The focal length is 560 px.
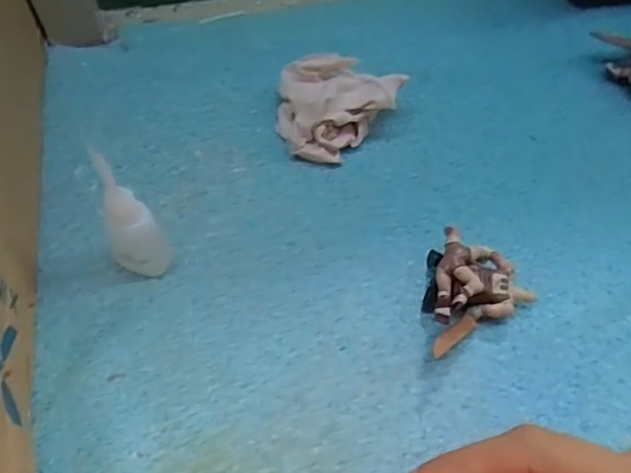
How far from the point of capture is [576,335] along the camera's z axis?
31.7 cm

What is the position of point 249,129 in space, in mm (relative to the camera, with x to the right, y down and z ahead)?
(-46, -75, 391)

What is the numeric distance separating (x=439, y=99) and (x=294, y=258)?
0.171 meters

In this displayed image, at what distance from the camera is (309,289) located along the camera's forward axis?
32.8 cm

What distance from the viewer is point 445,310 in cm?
29.4

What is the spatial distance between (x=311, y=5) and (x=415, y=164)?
18.1 cm

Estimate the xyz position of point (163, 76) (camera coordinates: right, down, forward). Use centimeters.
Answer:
(-11.2, -11.9, 41.4)

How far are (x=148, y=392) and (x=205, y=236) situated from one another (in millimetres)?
99

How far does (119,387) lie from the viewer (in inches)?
11.62

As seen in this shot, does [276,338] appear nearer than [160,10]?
Yes

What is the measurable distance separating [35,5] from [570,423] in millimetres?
442

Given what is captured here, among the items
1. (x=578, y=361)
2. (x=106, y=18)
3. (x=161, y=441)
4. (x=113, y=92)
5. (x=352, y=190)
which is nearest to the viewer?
(x=161, y=441)

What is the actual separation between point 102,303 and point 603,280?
0.294 metres

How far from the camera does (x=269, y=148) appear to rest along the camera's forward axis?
1.255 ft

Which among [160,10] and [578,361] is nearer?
[578,361]

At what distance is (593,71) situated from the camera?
421 mm

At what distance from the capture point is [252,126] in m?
0.392

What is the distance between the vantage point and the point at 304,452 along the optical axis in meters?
0.282

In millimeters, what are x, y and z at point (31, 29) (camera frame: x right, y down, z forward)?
(-203, -148, 400)

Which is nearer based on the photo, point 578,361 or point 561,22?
point 578,361

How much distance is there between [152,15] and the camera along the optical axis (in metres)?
0.456

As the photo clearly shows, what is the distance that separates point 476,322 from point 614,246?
10.7 centimetres

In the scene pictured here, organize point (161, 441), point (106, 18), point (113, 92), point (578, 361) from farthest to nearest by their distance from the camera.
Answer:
1. point (106, 18)
2. point (113, 92)
3. point (578, 361)
4. point (161, 441)
